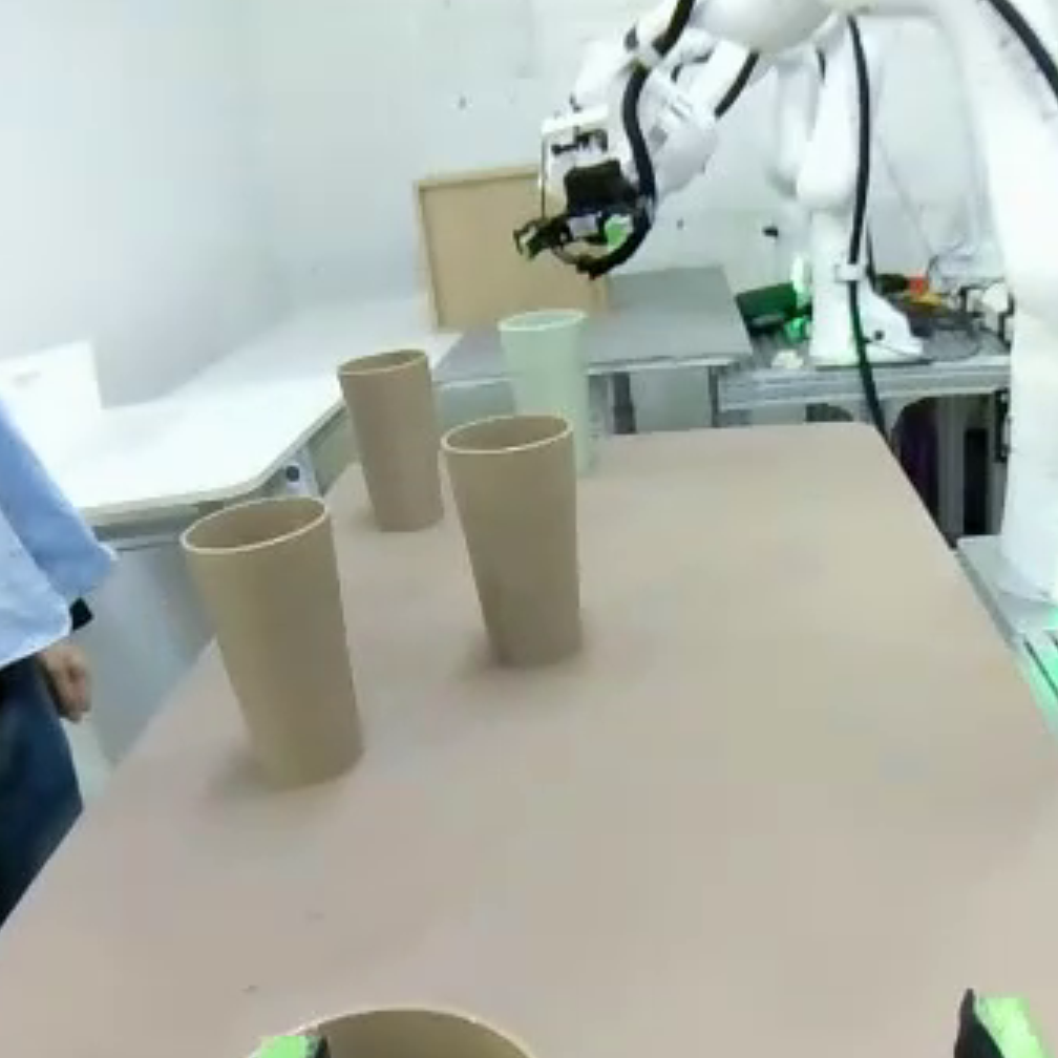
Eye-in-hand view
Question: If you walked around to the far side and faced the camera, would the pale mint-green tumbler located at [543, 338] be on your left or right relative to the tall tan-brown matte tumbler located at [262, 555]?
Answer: left

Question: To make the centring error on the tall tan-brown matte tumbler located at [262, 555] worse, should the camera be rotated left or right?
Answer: right

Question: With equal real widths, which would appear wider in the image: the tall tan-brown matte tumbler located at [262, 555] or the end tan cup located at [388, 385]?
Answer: the tall tan-brown matte tumbler

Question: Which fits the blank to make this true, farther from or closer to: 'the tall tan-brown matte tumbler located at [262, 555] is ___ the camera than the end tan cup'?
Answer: closer to

